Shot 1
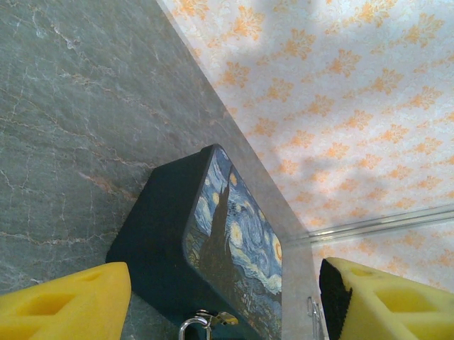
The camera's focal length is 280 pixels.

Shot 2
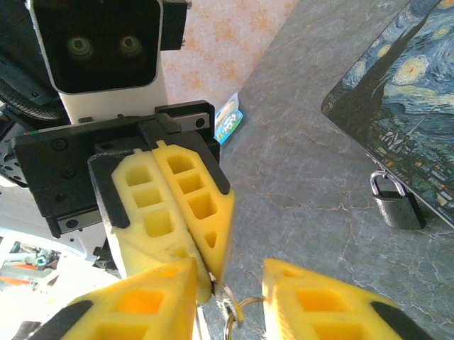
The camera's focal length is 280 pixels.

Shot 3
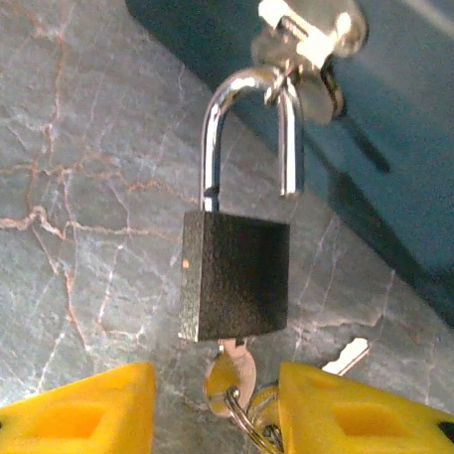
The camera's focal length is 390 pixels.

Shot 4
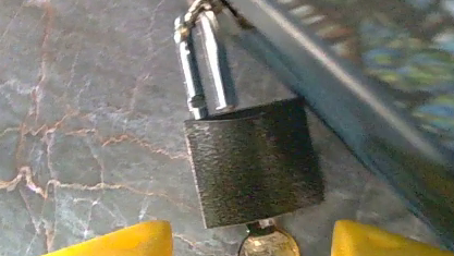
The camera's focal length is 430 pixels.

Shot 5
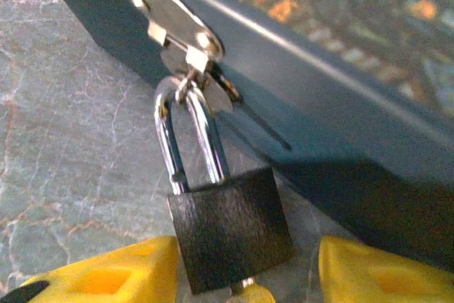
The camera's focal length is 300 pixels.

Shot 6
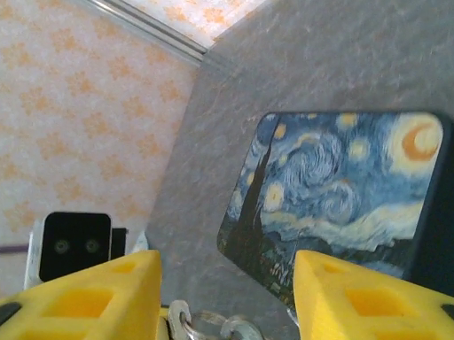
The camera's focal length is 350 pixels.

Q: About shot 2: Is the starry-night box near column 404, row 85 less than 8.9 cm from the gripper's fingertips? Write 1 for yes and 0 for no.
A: 0
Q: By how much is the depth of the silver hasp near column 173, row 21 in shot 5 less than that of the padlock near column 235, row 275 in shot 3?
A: 2.3 cm.
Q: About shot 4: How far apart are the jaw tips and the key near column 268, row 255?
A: Approx. 2.5 cm.
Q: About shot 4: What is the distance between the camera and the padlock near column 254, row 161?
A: Approx. 10.1 cm.
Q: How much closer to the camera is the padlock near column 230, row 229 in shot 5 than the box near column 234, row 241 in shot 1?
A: 16.1 cm.
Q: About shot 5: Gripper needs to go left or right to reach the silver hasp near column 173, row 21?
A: Left.
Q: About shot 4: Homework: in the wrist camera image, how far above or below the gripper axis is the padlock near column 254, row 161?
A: Up 1.1 cm.
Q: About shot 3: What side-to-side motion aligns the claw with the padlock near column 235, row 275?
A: Right 0.3 cm.
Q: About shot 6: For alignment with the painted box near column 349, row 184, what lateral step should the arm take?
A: Right 7.0 cm.
